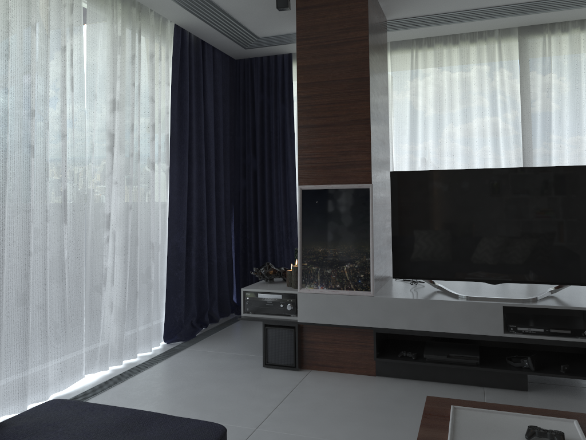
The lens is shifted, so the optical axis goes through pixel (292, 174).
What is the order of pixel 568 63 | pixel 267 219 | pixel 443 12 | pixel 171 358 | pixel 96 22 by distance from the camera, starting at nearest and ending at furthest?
pixel 96 22
pixel 171 358
pixel 443 12
pixel 568 63
pixel 267 219

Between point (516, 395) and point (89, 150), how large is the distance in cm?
292

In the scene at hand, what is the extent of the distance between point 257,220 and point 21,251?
2598 millimetres

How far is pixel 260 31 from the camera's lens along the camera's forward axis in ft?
14.2

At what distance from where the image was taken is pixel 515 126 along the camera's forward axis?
14.3 feet

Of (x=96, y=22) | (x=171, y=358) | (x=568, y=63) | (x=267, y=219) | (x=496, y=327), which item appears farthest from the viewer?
(x=267, y=219)

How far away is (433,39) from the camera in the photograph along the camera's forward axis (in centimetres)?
464

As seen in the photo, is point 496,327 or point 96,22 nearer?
point 496,327

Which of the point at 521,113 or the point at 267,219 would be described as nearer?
the point at 521,113

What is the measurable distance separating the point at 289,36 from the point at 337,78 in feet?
4.26

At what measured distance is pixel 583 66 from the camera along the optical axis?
421 centimetres

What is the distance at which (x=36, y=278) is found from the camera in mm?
2819

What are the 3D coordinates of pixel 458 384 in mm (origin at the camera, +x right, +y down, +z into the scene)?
(984, 1242, 3003)

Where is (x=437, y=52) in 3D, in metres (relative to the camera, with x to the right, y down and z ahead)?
(1.31, -1.11, 4.57)

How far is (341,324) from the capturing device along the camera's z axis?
320cm

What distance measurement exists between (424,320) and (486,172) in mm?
985

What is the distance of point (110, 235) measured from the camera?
11.1 ft

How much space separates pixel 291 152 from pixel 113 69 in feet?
6.63

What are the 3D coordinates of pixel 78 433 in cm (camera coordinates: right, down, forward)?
(-73, 88, 172)

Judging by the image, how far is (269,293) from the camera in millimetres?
3440

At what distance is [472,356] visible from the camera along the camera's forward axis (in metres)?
2.96

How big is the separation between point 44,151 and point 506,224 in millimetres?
2761
